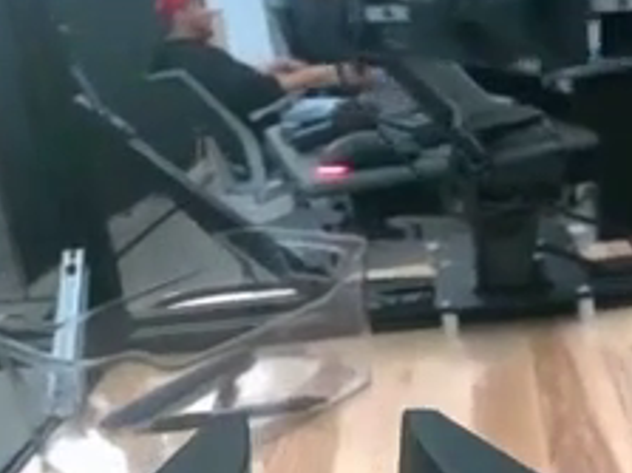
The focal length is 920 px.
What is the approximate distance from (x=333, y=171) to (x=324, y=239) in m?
0.415

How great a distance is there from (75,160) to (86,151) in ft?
0.049

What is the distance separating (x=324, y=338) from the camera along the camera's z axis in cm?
64.7

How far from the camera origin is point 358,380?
2.263 feet

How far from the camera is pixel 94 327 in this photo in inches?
31.73

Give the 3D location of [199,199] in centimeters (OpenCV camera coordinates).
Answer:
(-10.2, -3.1, 79.4)

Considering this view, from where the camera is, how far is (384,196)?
1.129 m

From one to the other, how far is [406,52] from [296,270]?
9.50 inches

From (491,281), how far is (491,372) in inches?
4.81

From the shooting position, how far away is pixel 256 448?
62.6cm

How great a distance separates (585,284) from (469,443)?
2.306 feet

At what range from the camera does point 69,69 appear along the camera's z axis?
778 millimetres

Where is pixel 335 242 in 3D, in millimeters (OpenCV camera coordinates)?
(14, 5, 719)

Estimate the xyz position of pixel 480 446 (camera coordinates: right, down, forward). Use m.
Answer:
(0.017, 0.021, 0.095)

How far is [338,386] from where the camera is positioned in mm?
673

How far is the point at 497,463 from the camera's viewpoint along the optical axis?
3.51 inches

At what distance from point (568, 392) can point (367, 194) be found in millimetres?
525

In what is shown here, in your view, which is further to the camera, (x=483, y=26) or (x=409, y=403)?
(x=409, y=403)

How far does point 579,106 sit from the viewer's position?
115.3 centimetres
